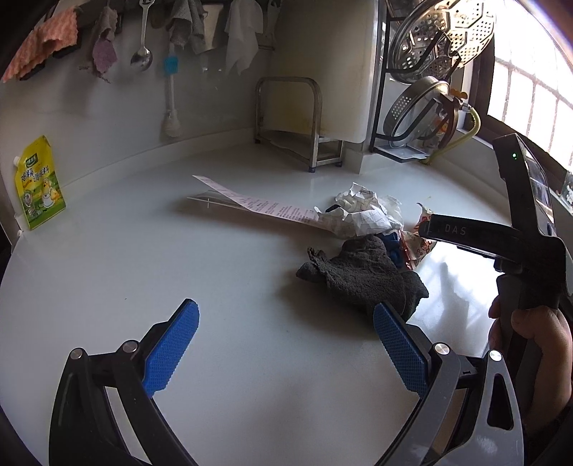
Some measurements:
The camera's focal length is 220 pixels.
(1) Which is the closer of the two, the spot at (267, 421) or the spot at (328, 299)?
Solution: spot at (267, 421)
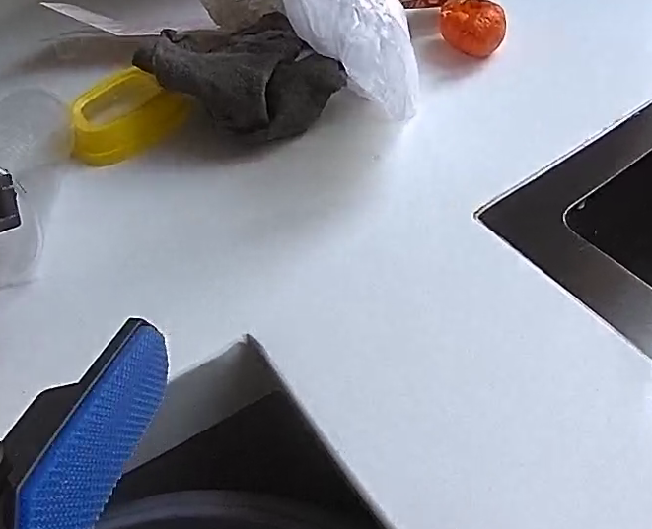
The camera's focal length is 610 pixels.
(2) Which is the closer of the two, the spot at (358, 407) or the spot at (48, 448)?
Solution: spot at (48, 448)
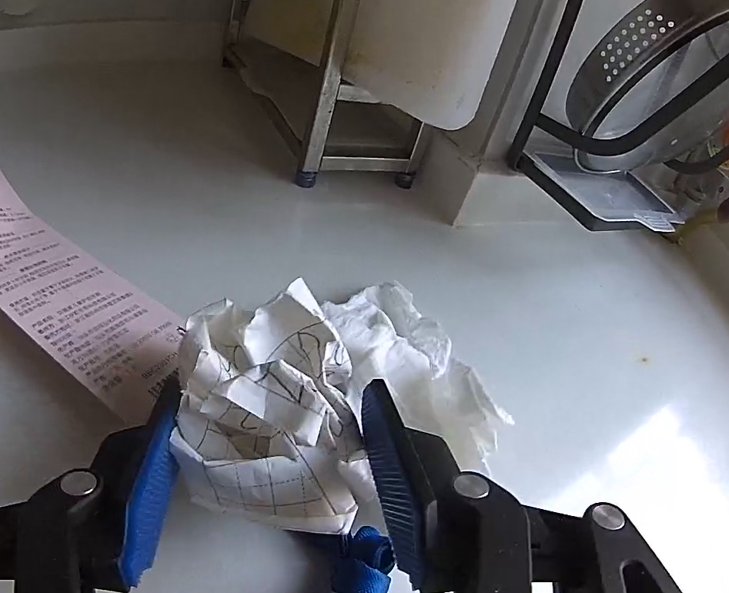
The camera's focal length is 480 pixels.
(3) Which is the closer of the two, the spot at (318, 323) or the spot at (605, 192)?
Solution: spot at (318, 323)
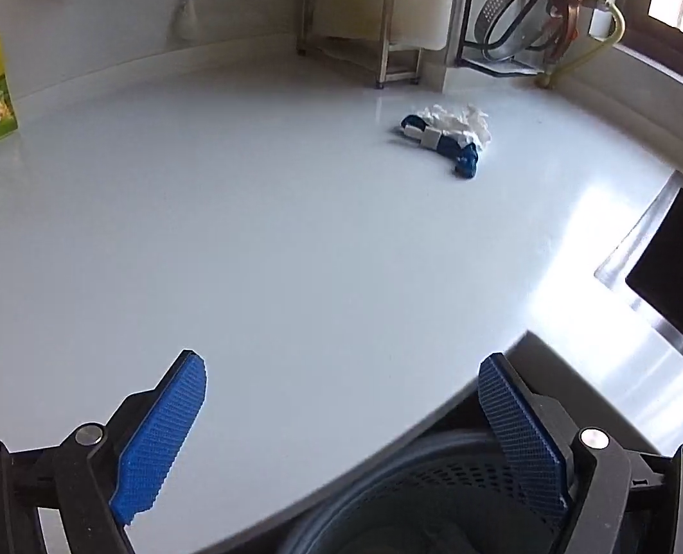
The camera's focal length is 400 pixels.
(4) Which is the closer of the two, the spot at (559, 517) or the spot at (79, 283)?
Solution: spot at (559, 517)
